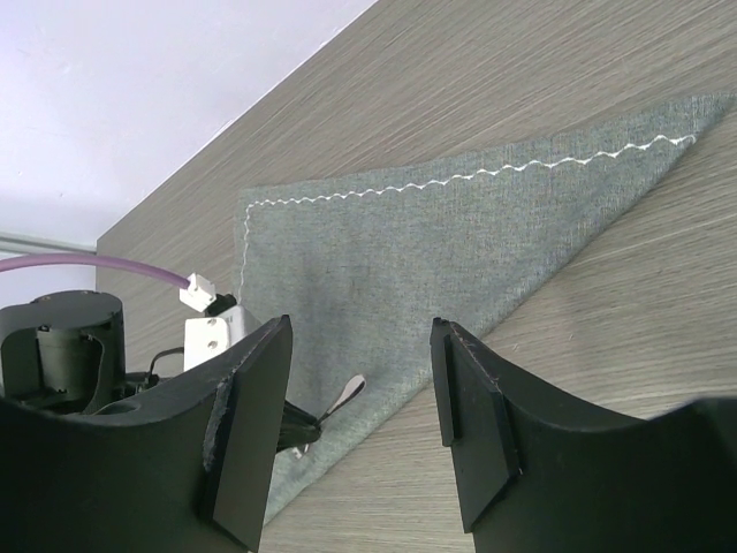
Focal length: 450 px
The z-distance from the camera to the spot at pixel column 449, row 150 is 38 centimetres.
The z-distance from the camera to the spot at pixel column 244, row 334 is 28 centimetres.
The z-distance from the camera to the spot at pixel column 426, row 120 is 40 centimetres.
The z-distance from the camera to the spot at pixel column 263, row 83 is 55 centimetres.
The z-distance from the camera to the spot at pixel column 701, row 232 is 26 centimetres.
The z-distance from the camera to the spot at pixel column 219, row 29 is 47 centimetres.
